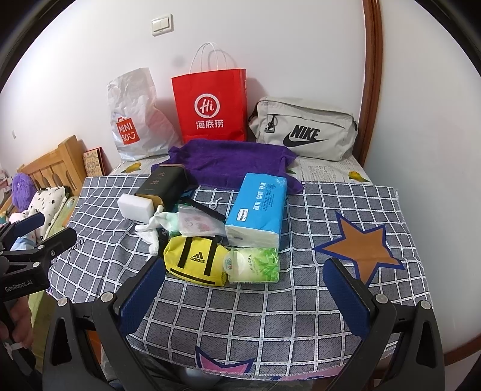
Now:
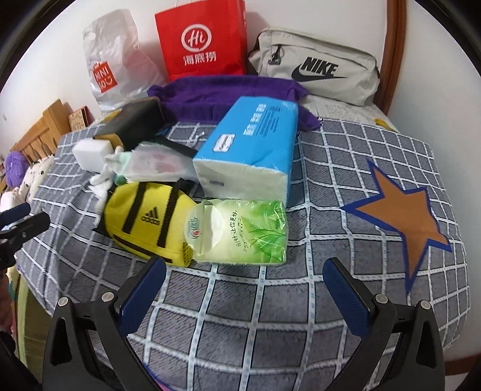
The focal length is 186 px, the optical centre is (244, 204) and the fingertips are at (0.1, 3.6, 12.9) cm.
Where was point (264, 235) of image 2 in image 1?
[266, 266]
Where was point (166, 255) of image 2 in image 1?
[211, 279]
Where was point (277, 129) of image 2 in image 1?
[273, 204]
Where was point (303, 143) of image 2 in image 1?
[290, 205]
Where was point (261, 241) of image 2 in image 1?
[265, 269]
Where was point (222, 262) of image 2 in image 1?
[245, 282]
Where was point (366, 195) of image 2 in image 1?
[331, 239]
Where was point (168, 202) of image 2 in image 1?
[209, 249]
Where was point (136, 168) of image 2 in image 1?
[185, 228]
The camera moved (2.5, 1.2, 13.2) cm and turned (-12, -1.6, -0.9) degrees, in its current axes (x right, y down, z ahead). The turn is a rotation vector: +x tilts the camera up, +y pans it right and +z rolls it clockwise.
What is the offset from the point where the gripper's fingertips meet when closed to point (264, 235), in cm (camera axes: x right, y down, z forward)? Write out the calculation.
Same point in image 1: (266, 266)
Lens distortion: too large to triangulate
Depth by eye ≈ 14.7 cm
Right of the camera = (x − centre x) × depth / focal length = (264 − 244) × 14.7 / 186 = 1.6 cm
Down from the camera = (y − centre y) × depth / focal length = (235 − 204) × 14.7 / 186 = 2.4 cm
From the fingertips = (right, down, depth) − fingertips = (1.6, 2.4, 14.7) − (0.1, 3.6, 12.9) = (1.5, -1.2, 1.8) cm
Would the fingertips close on that exact spot? no
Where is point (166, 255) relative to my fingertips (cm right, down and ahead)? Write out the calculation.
Same point in image 1: (211, 279)
Lens distortion: too large to triangulate
Depth by eye ≈ 14.9 cm
Right of the camera ≈ -6.8 cm
Down from the camera ≈ 4.5 cm
From the fingertips = (right, down, depth) − fingertips = (-6.8, 4.5, 14.9) − (0.1, 3.6, 12.9) = (-6.9, 0.9, 2.0) cm
Would the fingertips close on that exact spot? no
